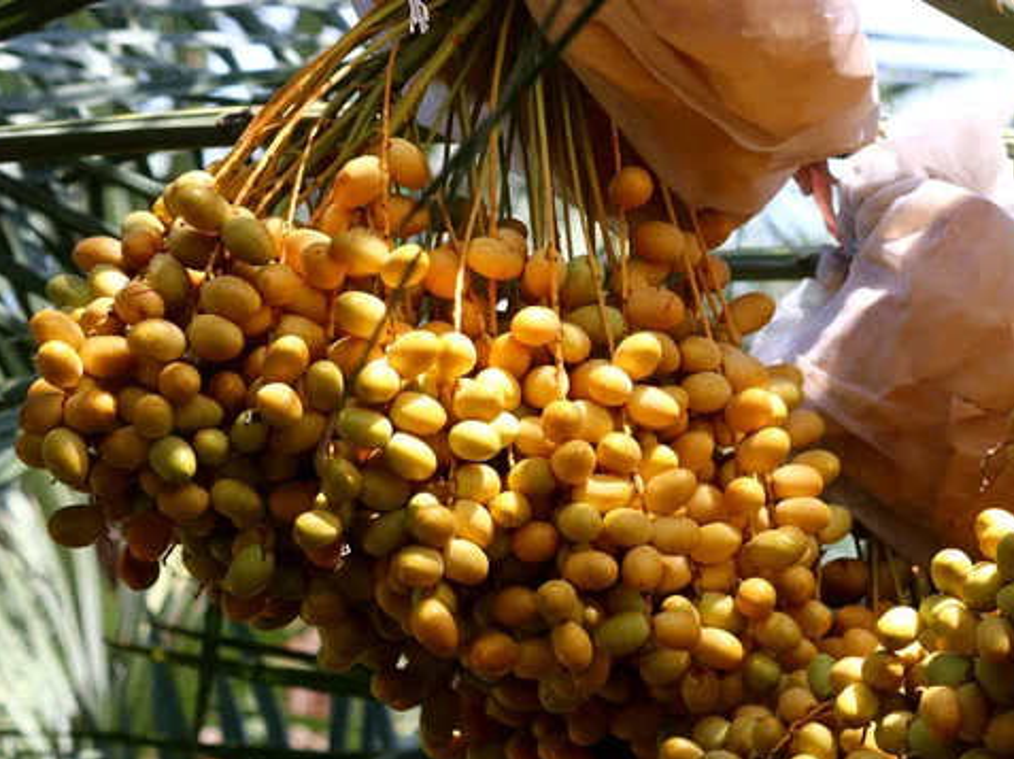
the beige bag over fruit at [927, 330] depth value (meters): 1.97
